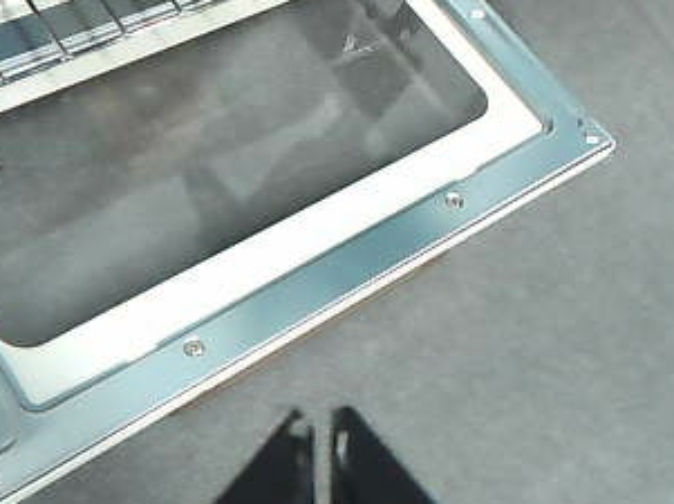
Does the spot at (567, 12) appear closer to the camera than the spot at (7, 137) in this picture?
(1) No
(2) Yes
(1)
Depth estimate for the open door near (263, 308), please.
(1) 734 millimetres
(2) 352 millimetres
(2)
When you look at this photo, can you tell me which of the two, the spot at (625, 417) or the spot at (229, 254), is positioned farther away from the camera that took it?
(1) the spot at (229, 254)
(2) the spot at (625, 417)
(2)
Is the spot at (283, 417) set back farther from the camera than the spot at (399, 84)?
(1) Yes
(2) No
(2)
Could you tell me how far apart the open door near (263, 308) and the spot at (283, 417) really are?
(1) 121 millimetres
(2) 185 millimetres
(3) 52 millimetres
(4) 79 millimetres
(3)
